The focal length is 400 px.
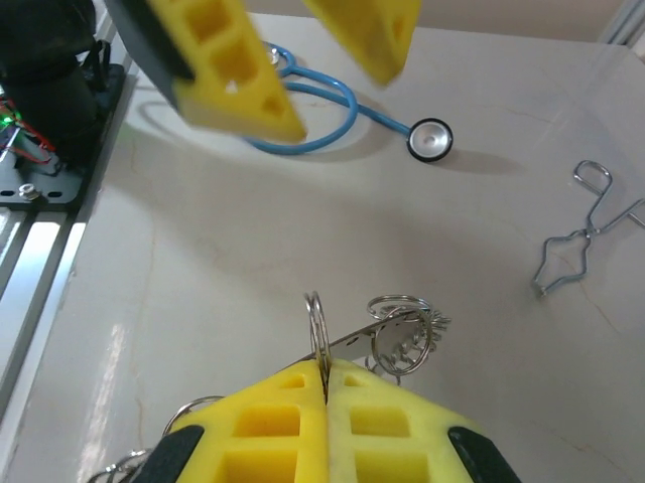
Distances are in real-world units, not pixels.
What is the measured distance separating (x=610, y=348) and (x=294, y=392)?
32.8 centimetres

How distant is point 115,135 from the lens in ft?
1.223

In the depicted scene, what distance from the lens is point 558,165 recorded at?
0.424 metres

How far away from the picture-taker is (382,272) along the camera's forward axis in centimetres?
31.9

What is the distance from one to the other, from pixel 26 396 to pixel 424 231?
30.9 cm

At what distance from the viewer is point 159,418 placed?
239mm

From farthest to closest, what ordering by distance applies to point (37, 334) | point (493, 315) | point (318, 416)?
point (493, 315), point (37, 334), point (318, 416)

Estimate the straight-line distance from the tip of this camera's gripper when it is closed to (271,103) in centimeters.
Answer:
7.5

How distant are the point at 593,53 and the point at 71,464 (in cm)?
77.6

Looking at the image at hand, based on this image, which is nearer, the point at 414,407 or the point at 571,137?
the point at 414,407

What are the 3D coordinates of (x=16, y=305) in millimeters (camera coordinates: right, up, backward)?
(-209, -44, -269)

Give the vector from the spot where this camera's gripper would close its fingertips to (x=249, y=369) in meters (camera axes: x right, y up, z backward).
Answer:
(-0.048, -0.052, -0.168)

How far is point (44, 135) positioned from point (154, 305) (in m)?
0.183

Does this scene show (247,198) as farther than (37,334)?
Yes

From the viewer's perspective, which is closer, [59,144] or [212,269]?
[212,269]

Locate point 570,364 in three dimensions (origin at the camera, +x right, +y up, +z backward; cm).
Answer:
(18.6, -9.2, -29.1)

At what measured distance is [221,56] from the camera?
0.100 metres

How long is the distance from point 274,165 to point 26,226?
0.679 feet

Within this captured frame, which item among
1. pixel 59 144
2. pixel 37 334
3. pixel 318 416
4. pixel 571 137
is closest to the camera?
pixel 318 416

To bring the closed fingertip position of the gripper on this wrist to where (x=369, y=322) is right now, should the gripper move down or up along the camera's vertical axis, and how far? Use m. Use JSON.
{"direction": "down", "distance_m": 0.026}

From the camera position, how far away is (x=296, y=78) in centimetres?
45.7

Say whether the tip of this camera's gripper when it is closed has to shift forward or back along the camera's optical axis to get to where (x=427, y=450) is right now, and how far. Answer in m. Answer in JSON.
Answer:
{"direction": "back", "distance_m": 0.036}

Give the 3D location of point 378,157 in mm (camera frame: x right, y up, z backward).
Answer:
(58, 84, -396)

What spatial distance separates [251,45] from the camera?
101 mm

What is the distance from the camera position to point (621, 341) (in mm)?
308

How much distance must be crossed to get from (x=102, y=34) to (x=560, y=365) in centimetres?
55.6

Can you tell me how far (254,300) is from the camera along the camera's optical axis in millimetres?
291
